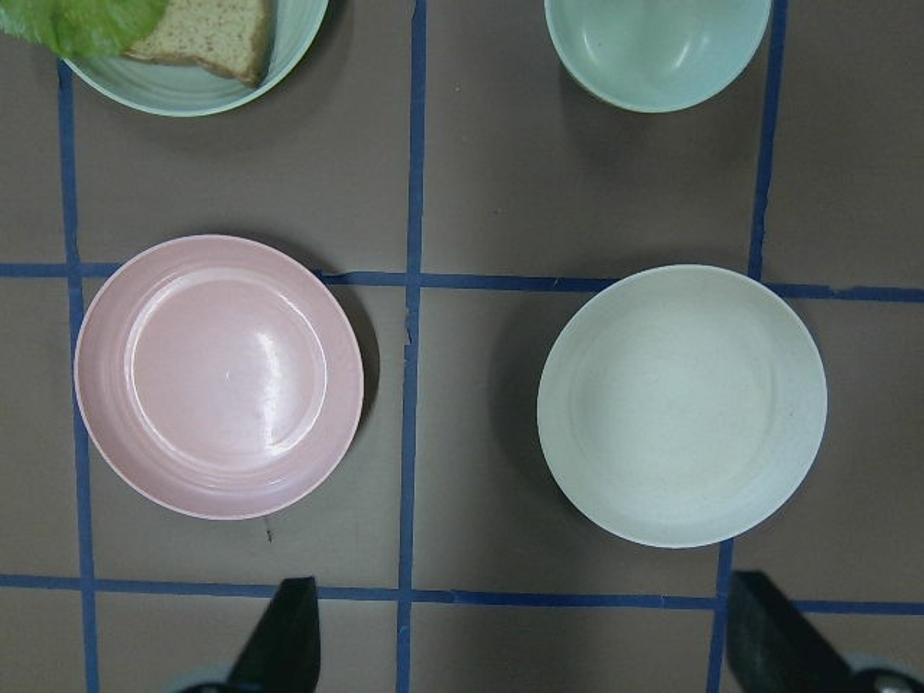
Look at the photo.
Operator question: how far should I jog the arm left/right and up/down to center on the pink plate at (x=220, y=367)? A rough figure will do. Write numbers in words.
eight inches left; zero inches up
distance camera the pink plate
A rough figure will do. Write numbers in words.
nineteen inches
